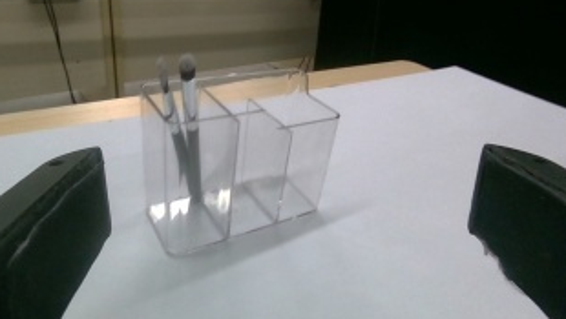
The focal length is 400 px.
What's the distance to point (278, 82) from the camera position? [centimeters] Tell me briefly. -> 30.5 centimeters, roughly.
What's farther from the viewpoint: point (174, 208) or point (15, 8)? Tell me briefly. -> Point (15, 8), I'd say.
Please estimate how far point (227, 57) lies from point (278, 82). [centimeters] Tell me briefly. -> Straight line: 151.1 centimeters.
